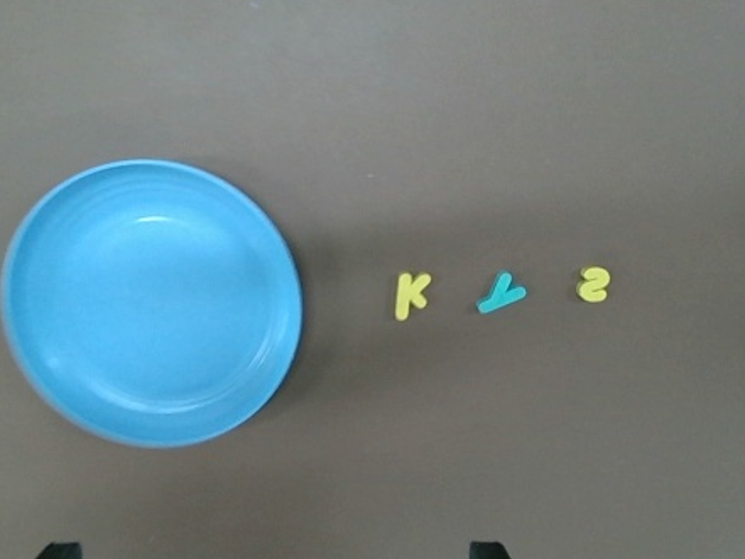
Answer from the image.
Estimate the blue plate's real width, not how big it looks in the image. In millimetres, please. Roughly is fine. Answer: 197
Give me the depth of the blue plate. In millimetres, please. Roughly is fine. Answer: 452
